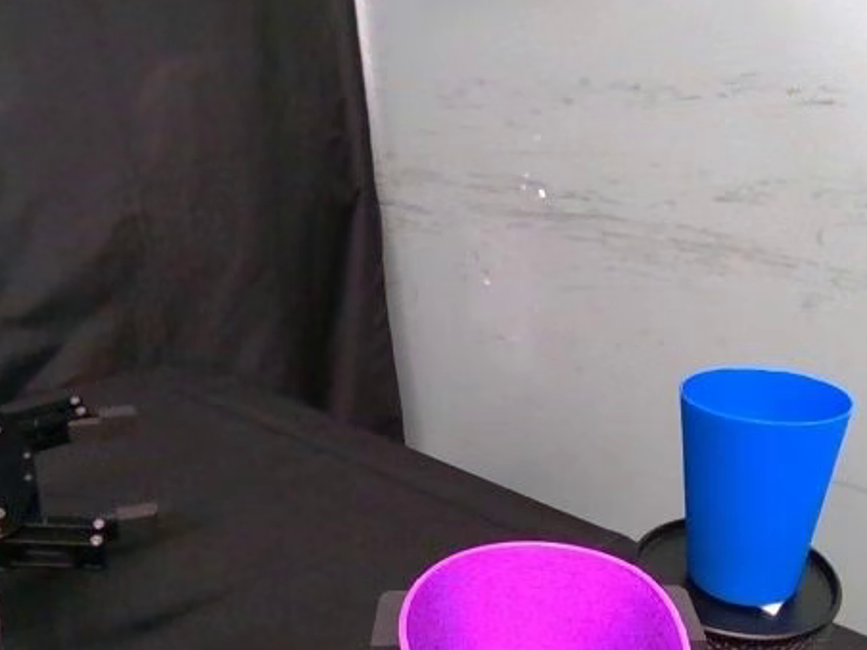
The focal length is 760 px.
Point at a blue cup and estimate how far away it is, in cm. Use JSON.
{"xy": [762, 430], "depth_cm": 26.3}
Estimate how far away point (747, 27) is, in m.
0.64
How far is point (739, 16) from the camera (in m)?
0.64
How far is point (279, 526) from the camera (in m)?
0.54
